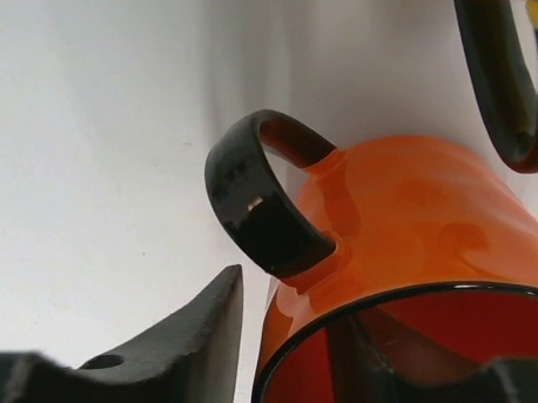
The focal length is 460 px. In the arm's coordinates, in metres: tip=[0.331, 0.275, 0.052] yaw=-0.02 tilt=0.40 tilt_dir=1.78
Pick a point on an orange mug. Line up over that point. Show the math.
Orange mug: pixel (402, 228)
Going straight down, the gripper lands at: (282, 274)
Offset right in the picture ≈ 0.029 m
Offset up in the picture ≈ 0.038 m
Picture right, in the arm's axes = (cos(yaw), sin(yaw)) = (cos(-0.02), sin(-0.02)) = (1.000, -0.020)
Picture up, in the arm's axes = (-sin(yaw), cos(yaw)) = (0.020, 1.000)
Move = offset right × picture right + offset up × picture up = 0.029 × (1.000, -0.020) + 0.038 × (0.020, 1.000) = (0.030, 0.037) m
Goal = tip + move = (0.331, 0.275) + (0.030, 0.037) = (0.361, 0.312) m
Length of the move = √(0.030² + 0.037²) = 0.048 m
Lined up already (within 0.02 m)? 0.048 ≥ 0.02, so no
